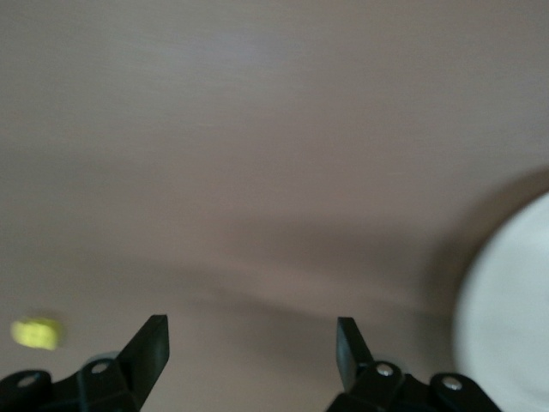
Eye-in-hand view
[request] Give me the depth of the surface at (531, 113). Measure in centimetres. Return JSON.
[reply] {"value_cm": 20.5}
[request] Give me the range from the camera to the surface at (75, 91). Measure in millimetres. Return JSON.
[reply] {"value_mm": 217}
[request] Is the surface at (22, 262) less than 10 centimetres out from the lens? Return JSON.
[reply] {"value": false}
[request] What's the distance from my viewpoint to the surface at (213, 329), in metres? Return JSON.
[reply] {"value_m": 0.242}
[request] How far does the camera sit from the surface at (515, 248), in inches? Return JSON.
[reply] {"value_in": 8.3}
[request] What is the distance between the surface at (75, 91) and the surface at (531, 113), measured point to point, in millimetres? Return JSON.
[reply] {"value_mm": 292}
